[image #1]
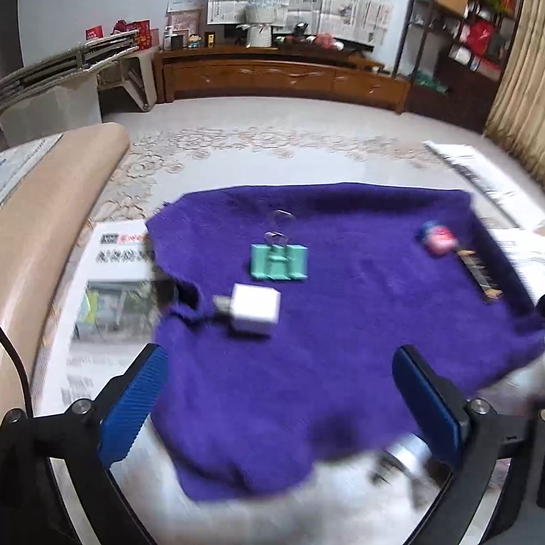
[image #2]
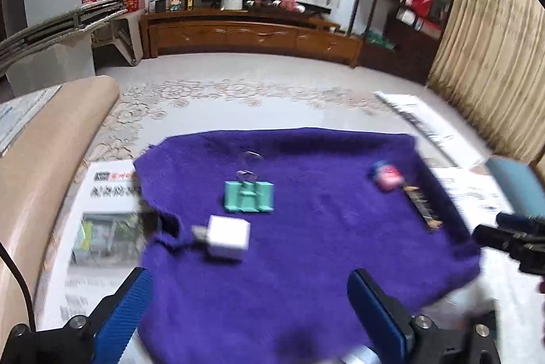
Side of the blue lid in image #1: right.
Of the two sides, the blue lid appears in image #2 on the right.
